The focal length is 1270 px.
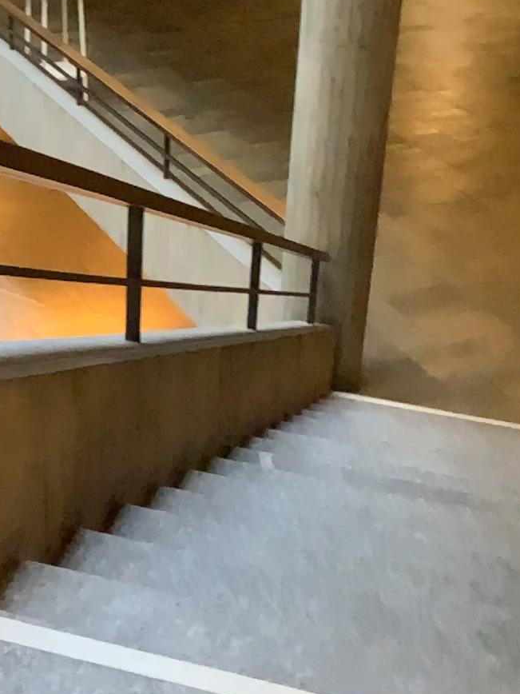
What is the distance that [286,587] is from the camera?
2.67m

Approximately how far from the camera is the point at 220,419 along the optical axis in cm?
408

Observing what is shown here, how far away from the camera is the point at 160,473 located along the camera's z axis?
3.47m

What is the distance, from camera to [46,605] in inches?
92.3

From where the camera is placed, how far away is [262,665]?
214cm

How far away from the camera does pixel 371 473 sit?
421 cm

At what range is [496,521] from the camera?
372 cm
